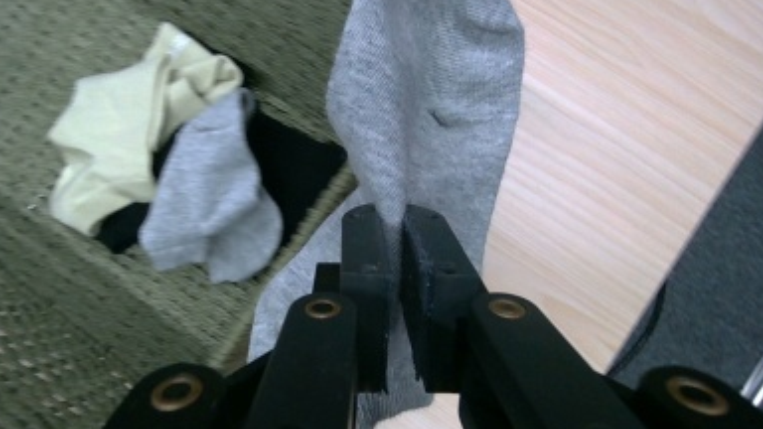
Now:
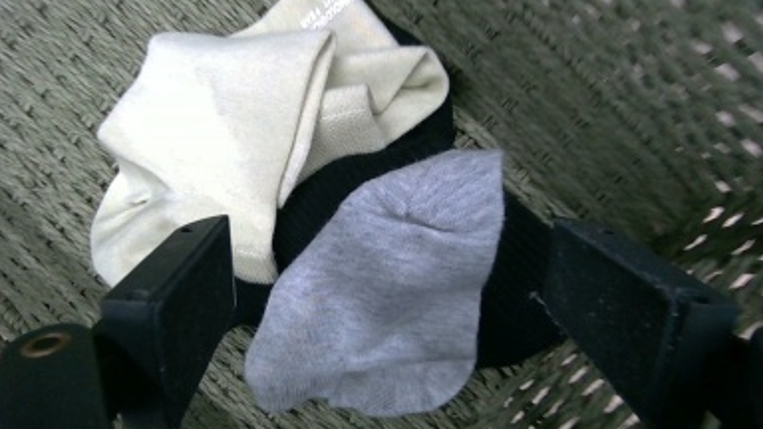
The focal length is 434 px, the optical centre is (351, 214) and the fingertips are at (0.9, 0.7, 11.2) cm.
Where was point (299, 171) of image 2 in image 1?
[158, 127]
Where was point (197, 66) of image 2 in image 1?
[102, 87]
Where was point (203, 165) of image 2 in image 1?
[109, 138]
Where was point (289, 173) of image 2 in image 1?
[152, 129]
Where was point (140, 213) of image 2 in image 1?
[77, 174]
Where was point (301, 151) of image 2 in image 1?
[158, 117]
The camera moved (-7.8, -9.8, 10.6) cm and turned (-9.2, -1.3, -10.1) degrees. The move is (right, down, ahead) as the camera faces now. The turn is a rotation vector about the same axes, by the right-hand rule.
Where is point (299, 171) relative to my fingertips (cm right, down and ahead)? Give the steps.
Match in image 1: (158, 127)
Lens distortion: small
Corrected for the turn = (158, 127) rotated by (9.2, 1.3, 10.1) degrees = (185, 19)
Parallax in y = 19 - 171 = -152 px
Pixels from centre = 19 - 214 = -195 px
Depth = (focal length · move down - pixels from centre · move ahead) / parallax = (434 · (-9.8) - (-195) · 10.6) / (-152) = (-4253.2 - (-2067)) / (-152) = -2186.2 / (-152) = 14.4 cm
Right of the camera = (x - centre x) · depth / focal length = (299 - 351) · 14.4 / 434 = -1.7 cm
Down from the camera = (y - centre y) · depth / focal length = (171 - 214) · 14.4 / 434 = -1.4 cm
From the fingertips = (right, down, depth) - fingertips = (-1.7, -1.4, 14.4) - (0.9, 0.7, 11.2) = (-2.6, -2.1, 3.2) cm
Is that point where the fingertips would close? no
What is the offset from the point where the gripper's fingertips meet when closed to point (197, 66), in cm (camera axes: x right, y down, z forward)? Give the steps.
Match in image 1: (102, 87)
Lens distortion: small
Corrected for the turn = (102, 87) rotated by (9.2, 1.3, 10.1) degrees = (132, -35)
Parallax in y = -35 - 66 = -101 px
Pixels from centre = -35 - 214 = -249 px
Depth = (focal length · move down - pixels from centre · move ahead) / parallax = (434 · (-9.8) - (-249) · 10.6) / (-101) = (-4253.2 - (-2639.4)) / (-101) = -1613.8 / (-101) = 16.0 cm
Right of the camera = (x - centre x) · depth / focal length = (197 - 351) · 16.0 / 434 = -5.7 cm
Down from the camera = (y - centre y) · depth / focal length = (66 - 214) · 16.0 / 434 = -5.5 cm
From the fingertips = (right, down, depth) - fingertips = (-5.7, -5.5, 16.0) - (0.9, 0.7, 11.2) = (-6.6, -6.2, 4.8) cm
Is that point where the fingertips would close? no
